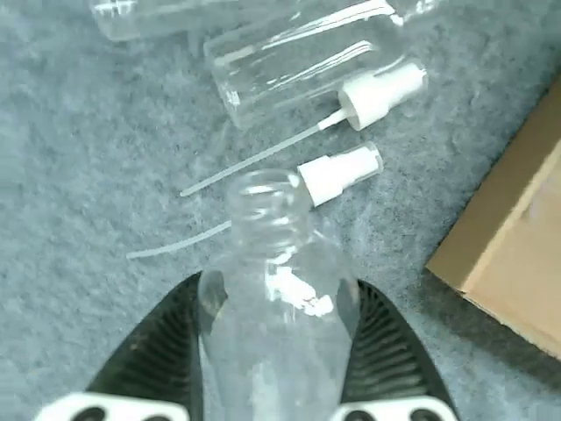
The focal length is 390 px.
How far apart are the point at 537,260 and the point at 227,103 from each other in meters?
0.196

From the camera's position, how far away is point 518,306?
0.231 m

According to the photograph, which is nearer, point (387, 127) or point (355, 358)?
point (355, 358)

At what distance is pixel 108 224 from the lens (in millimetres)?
217

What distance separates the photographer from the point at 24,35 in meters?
0.198

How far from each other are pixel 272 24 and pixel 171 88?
0.201ft

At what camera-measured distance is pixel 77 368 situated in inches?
9.02

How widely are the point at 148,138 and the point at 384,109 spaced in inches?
4.85

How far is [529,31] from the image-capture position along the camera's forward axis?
8.26 inches

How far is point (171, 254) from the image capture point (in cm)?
22.1

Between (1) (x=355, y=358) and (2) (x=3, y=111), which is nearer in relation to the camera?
(1) (x=355, y=358)

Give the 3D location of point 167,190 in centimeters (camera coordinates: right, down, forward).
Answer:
(-6.7, -1.1, 21.5)

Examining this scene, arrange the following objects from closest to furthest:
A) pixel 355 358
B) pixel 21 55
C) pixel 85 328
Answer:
pixel 355 358 < pixel 21 55 < pixel 85 328

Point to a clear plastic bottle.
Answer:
(273, 263)

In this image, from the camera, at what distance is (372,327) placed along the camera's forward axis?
10.1cm

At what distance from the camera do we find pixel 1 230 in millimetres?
214

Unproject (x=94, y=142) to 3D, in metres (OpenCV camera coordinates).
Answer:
(-0.103, -0.036, 0.209)

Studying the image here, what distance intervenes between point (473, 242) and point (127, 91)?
19.1 cm
